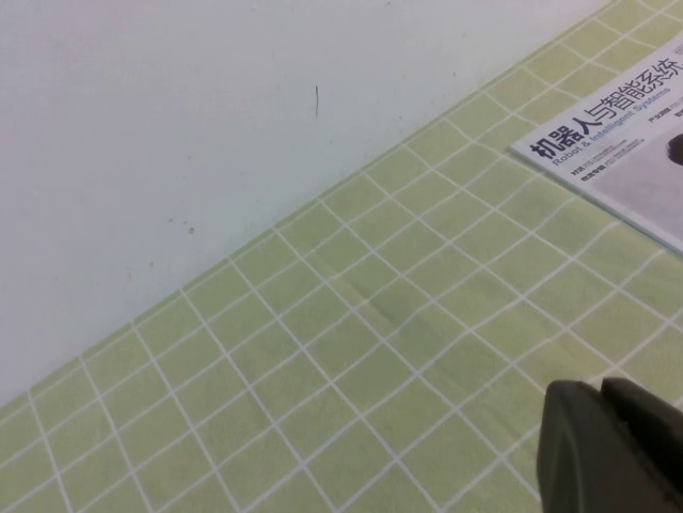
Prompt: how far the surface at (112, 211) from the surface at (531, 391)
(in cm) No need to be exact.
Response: approximately 34 cm

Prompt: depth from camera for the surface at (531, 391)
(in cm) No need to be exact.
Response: approximately 43 cm

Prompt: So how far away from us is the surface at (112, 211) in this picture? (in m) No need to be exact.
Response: approximately 0.52 m

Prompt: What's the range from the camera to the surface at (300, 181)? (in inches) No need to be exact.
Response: approximately 24 in

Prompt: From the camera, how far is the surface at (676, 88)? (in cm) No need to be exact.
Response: approximately 61 cm

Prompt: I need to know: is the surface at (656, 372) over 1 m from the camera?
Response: nope

